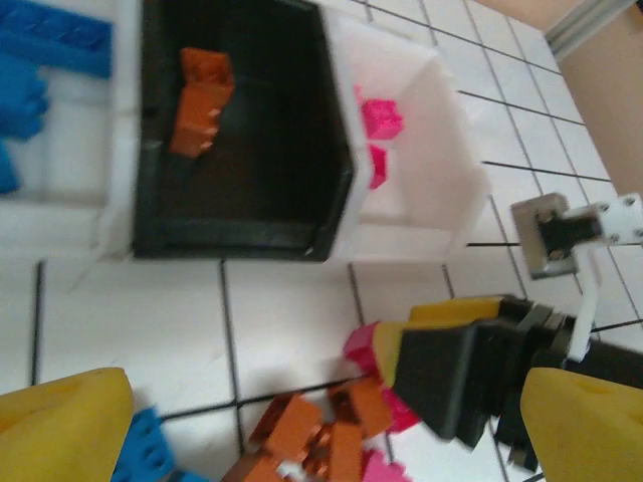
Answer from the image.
Assess: does a 4 in forward motion of the gripper take the fingertips past the blue lego near (47, 35)? Answer yes or no.
Answer: no
Which way, up or down in the image, would the black bin near (262, 196) have to slide to end up at the blue lego near (47, 35)?
Answer: up
Which sideways direction should the gripper take to line up with the blue lego near (47, 35)?
Answer: left
If the black bin near (262, 196) stays put, does the gripper need to shift left to align with it? Answer yes or no.
Answer: yes
Moving 4 in along the pointing direction, do the gripper's fingertips overshoot the black bin near (262, 196)? Answer yes or no.
Answer: no
